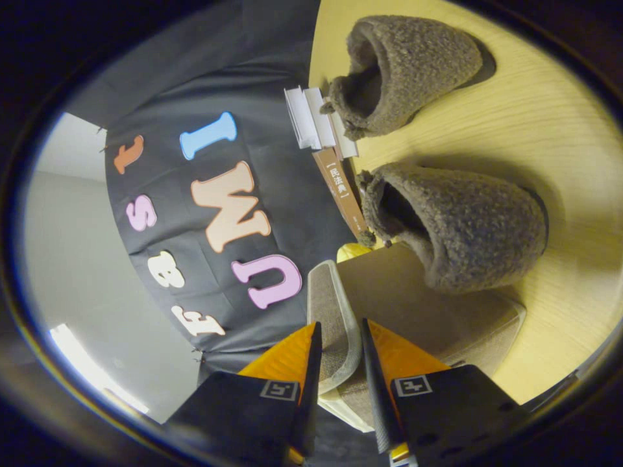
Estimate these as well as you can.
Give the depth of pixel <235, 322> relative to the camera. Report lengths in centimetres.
Around 103.8 cm.
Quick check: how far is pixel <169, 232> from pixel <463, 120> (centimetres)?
Around 119.2 cm.
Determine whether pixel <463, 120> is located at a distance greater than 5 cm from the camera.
Yes.
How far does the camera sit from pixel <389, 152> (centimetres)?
Around 27.6 cm.
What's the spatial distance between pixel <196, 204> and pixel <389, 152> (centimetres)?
Around 91.7 cm.
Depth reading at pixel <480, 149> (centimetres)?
Around 11.0 cm.
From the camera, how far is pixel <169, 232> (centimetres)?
Around 93.0 cm.
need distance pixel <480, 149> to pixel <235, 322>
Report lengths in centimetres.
Around 125.6 cm.
